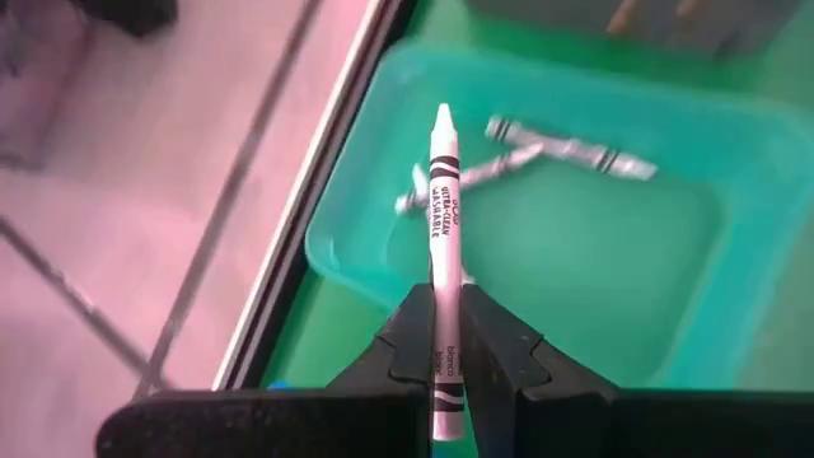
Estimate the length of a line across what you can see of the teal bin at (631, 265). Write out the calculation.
Physical span: about 21.4 cm
Edge pixels: (350, 132), (779, 270)
Span in the image = sqrt((779 - 350)^2 + (270 - 132)^2) = 451 px
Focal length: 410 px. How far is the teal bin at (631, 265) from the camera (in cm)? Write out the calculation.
Distance from the camera = focal length * physical span / span in the image = 410 * 21.4 / 451 = 19.5 cm
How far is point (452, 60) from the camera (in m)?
0.208
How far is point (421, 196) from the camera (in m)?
0.255
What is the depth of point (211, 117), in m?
1.697
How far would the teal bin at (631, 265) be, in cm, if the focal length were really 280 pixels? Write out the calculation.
Distance from the camera = focal length * physical span / span in the image = 280 * 21.4 / 451 = 13.3 cm
